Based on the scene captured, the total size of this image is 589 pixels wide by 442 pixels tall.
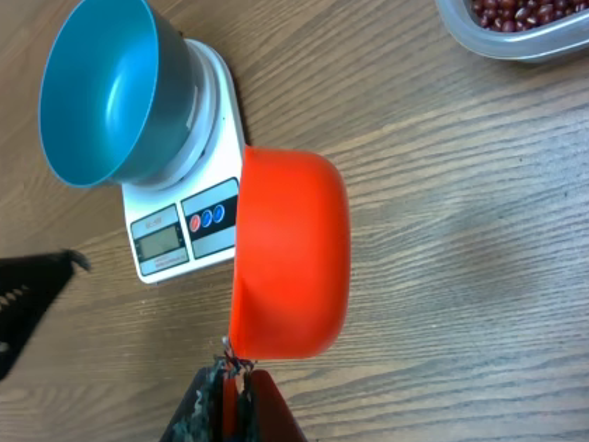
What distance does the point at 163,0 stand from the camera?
0.477 metres

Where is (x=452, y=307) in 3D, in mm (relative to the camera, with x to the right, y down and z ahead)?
(99, 55, 301)

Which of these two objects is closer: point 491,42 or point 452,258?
point 491,42

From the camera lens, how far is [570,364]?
0.874 ft

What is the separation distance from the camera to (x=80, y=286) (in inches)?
20.15

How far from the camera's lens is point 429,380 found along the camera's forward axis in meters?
0.303

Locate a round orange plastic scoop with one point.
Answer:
[288,256]

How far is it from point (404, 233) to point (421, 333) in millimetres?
67

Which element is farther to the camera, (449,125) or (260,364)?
(260,364)

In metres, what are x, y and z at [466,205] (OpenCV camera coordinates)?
(0.108, -0.010, 0.302)

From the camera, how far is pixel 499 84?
0.979ft

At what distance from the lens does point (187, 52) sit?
1.190ft

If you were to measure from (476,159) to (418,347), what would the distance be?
0.127 metres

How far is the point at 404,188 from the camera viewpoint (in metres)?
0.323

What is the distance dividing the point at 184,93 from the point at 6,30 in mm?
505

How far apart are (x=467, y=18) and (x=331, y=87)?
0.135m

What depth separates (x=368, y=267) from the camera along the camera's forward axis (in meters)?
0.332

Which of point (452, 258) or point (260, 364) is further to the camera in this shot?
point (260, 364)
